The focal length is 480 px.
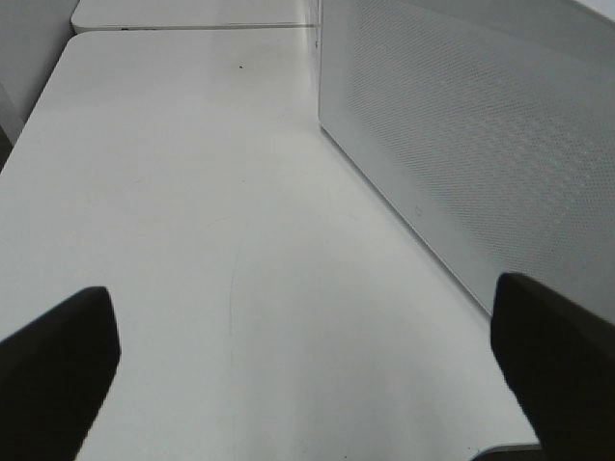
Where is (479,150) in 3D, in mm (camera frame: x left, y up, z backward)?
(-120, 56, -333)

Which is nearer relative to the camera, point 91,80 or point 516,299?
point 516,299

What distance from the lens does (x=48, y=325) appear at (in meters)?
0.097

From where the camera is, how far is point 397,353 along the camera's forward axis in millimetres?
388

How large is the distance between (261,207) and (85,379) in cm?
38.1

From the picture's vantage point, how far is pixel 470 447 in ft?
1.135

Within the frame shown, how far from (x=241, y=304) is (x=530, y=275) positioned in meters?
0.228

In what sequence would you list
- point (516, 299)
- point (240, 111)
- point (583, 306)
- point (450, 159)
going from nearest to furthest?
1. point (516, 299)
2. point (583, 306)
3. point (450, 159)
4. point (240, 111)

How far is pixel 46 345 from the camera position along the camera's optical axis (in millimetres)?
92

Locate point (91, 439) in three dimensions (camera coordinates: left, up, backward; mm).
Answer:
(153, -148, -347)

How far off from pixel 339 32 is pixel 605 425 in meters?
0.415

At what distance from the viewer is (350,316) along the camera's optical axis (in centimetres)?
40.8

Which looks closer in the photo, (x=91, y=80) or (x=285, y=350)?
(x=285, y=350)

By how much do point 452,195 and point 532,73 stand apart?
0.418 ft

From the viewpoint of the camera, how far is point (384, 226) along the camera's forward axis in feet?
1.538

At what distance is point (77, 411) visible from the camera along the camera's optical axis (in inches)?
4.09

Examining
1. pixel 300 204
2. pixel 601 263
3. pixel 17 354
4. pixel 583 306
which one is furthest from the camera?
pixel 300 204

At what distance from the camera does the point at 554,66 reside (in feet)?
0.839

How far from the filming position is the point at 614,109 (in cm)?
23.6

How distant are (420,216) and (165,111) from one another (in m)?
0.340

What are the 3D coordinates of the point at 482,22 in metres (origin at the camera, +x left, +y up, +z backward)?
(-0.106, 0.127, -0.287)

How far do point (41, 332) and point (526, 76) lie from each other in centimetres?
27.6
